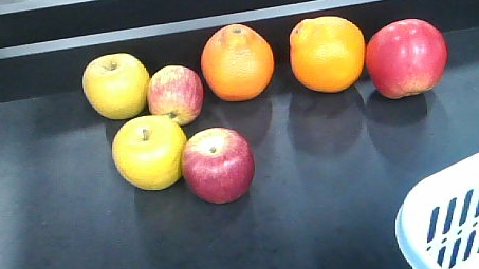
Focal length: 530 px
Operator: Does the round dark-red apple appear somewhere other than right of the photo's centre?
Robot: No.
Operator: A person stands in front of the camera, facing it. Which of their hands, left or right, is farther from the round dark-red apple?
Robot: Right.
